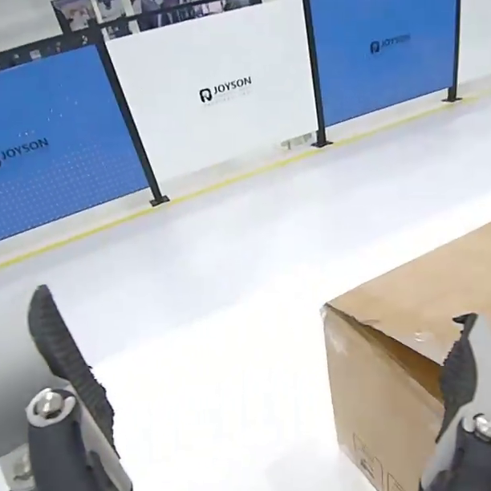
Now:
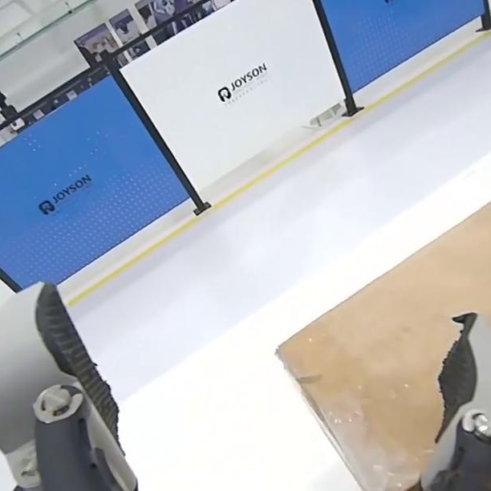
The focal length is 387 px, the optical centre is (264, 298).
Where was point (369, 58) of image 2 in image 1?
[345, 100]
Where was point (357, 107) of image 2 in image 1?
[327, 141]
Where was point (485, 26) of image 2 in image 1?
[450, 98]
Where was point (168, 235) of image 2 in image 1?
[119, 219]
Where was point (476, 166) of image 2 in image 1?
[454, 211]
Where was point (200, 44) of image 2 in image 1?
[190, 41]
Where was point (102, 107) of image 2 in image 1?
[74, 74]
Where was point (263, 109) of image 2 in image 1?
[239, 119]
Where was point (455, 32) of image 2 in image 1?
[424, 96]
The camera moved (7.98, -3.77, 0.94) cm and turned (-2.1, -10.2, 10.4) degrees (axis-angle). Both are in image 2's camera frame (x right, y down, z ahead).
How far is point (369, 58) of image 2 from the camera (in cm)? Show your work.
Match in image 1: (345, 100)
Lens distortion: too large to triangulate
Estimated depth: about 294.8 cm
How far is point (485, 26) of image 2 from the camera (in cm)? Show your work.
Match in image 1: (450, 98)
Lens distortion: too large to triangulate
Estimated depth: about 311.6 cm
